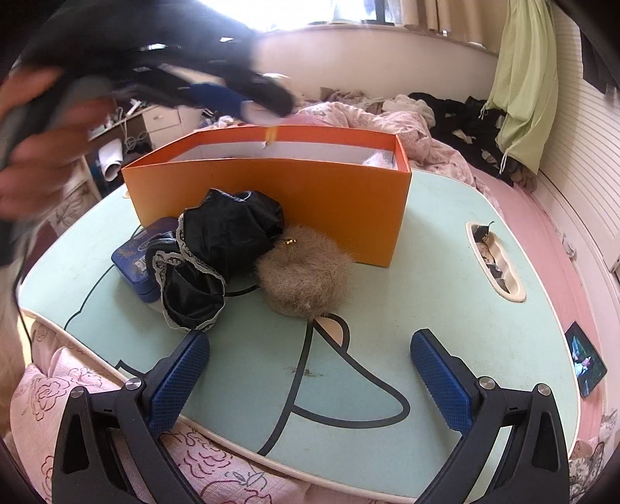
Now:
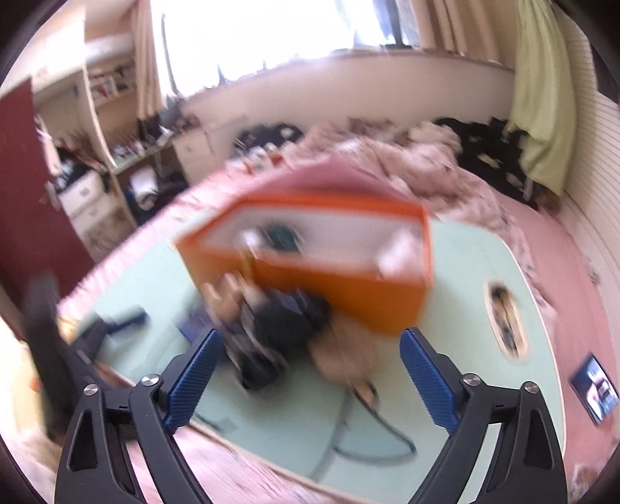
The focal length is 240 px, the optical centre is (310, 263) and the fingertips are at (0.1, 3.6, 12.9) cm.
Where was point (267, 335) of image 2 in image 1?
[202, 242]
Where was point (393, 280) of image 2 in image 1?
[366, 166]
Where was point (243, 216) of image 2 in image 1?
[198, 149]
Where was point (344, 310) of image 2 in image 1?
[304, 224]
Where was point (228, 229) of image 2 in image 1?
[180, 158]
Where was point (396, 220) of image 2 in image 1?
[365, 148]
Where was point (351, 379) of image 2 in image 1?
[311, 303]
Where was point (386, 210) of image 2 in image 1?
[354, 138]
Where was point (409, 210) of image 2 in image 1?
[379, 139]
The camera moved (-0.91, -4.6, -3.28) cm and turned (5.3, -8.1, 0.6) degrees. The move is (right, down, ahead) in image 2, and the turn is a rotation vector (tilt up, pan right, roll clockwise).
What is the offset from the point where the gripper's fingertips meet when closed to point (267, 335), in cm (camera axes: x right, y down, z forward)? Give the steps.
In image 1: (202, 242)
Lens distortion: small
Without the rotation = (202, 242) rotated by (-5.3, 8.1, -0.6) degrees = (241, 266)
Disparity in y = 266 - 335 = -69 px
Pixels from centre = 266 - 263 = 3 px
Depth = (focal length * move down - pixels from centre * move ahead) / disparity = (240 * (-4.6) - 3 * (-3.28)) / (-69) = (-1104 - (-9.84)) / (-69) = -1094.16 / (-69) = 15.9 cm
Right of the camera ≈ -3.0 cm
Down from the camera ≈ 5.0 cm
From the fingertips = (right, down, depth) - fingertips = (-3.0, 5.0, 15.9) - (0.1, 3.6, 12.9) = (-3.1, 1.4, 3.0) cm
Would closing now pinch that exact spot? no
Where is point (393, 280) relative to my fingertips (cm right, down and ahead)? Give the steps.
In image 1: (366, 166)
Lens distortion: small
Without the rotation = (366, 166) rotated by (-5.3, 8.1, -0.6) degrees = (400, 187)
Disparity in y = 187 - 280 = -93 px
Pixels from centre = 187 - 263 = -76 px
Depth = (focal length * move down - pixels from centre * move ahead) / disparity = (240 * (-4.6) - (-76) * (-3.28)) / (-93) = (-1104 - 249.28) / (-93) = -1353.28 / (-93) = 14.6 cm
Right of the camera ≈ 5.3 cm
Down from the camera ≈ 1.1 cm
From the fingertips = (right, down, depth) - fingertips = (5.3, 1.1, 14.6) - (0.1, 3.6, 12.9) = (5.2, -2.5, 1.7) cm
Would closing now pinch that exact spot? no
